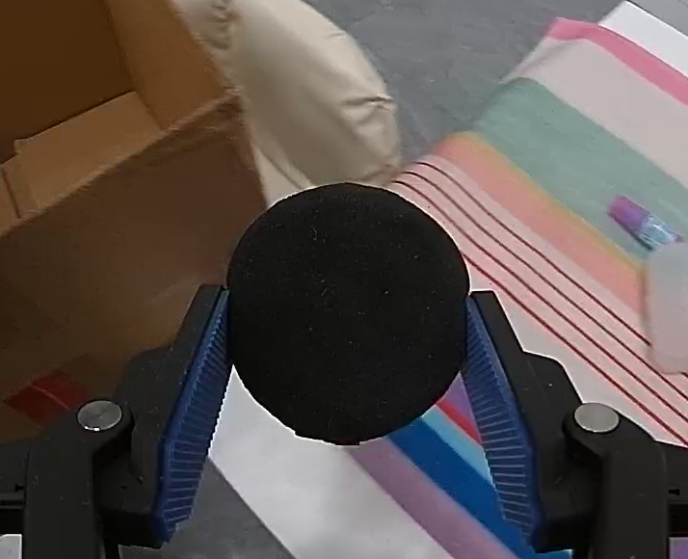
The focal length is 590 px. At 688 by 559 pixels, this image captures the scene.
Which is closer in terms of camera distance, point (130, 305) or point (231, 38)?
point (130, 305)

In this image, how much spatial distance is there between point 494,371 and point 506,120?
371 millimetres

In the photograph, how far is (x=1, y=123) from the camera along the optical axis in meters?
0.446

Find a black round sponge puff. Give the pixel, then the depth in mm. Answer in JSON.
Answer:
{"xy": [348, 315], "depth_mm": 118}

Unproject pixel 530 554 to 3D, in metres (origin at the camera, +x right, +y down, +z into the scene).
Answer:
(0.100, 0.157, 0.293)

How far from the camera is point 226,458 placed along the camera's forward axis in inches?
12.99

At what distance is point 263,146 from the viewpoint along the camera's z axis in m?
0.480

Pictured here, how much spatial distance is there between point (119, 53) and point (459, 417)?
0.405m

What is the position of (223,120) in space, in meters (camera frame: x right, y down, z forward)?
(-0.050, -0.065, 0.236)

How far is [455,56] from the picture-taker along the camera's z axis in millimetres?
1104

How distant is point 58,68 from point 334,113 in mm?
252

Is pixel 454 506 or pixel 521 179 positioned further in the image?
pixel 521 179

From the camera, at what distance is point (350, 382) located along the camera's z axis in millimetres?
117

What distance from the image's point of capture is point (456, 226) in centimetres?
38.9

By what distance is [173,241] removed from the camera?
279mm

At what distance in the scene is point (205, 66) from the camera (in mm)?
254

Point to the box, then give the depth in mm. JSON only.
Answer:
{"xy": [30, 161], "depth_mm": 466}

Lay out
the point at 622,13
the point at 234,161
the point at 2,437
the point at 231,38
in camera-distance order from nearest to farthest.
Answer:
the point at 234,161 → the point at 2,437 → the point at 231,38 → the point at 622,13

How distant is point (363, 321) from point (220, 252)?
0.212 metres

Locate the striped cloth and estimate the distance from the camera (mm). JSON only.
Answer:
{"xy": [579, 142], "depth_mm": 417}
